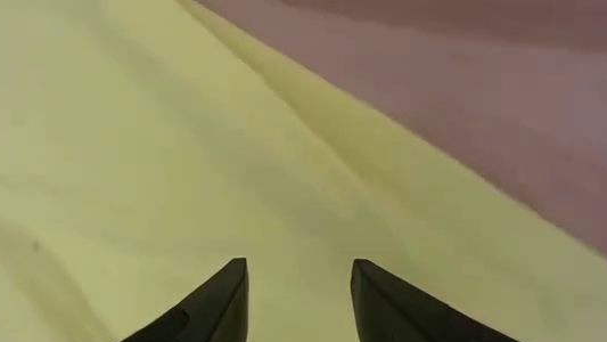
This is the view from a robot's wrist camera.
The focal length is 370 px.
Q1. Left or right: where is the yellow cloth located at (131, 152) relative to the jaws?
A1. Left

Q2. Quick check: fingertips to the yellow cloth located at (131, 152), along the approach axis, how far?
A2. About 7cm

